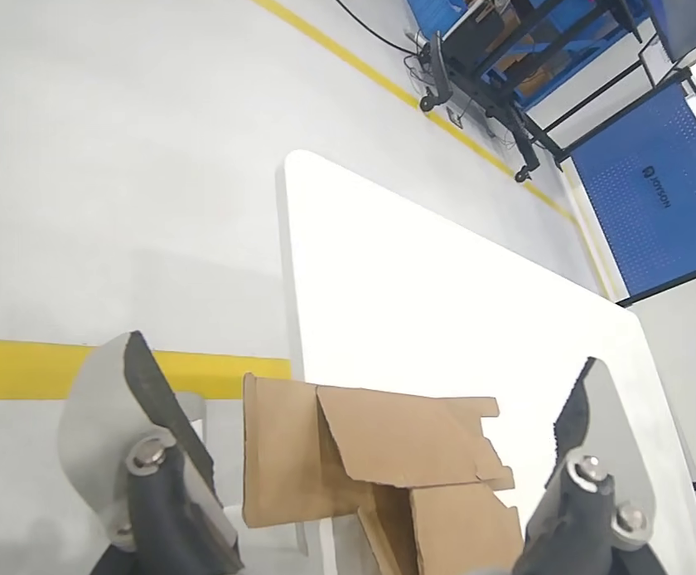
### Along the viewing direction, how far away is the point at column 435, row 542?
about 21.2 centimeters

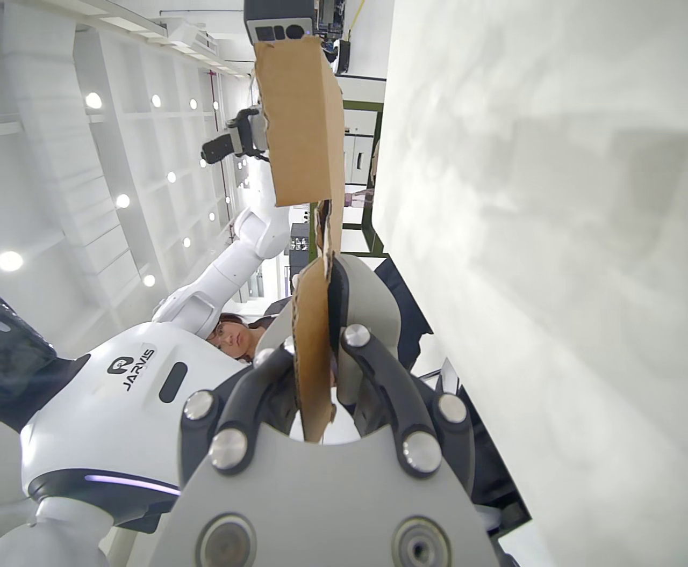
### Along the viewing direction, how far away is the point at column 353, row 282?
about 10.4 centimeters

